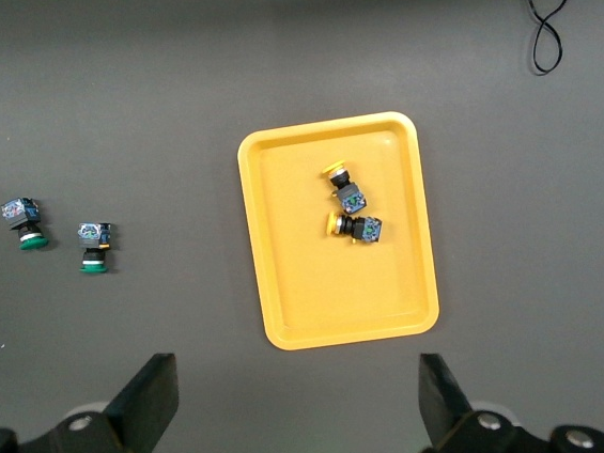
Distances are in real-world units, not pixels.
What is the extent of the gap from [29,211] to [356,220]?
1.694ft

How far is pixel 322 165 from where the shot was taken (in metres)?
0.635

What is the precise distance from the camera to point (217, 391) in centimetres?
68.8

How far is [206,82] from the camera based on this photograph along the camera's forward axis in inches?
25.18

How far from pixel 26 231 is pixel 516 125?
0.780 meters

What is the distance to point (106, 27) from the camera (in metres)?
0.644

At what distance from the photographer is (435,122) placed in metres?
0.617

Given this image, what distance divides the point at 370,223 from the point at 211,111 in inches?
11.81

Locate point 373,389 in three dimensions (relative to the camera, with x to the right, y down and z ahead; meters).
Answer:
(0.116, 0.264, 0.666)

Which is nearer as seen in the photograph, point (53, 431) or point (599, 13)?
point (53, 431)

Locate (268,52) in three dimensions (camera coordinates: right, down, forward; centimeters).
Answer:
(-5.0, -26.4, 62.7)

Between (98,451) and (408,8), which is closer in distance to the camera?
(98,451)

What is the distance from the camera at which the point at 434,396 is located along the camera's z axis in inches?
4.95

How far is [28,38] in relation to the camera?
0.656 metres

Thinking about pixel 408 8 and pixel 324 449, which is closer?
pixel 408 8

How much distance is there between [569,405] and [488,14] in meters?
0.621

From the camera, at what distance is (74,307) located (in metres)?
0.694

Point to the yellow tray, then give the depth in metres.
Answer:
(293,285), 0.657 metres
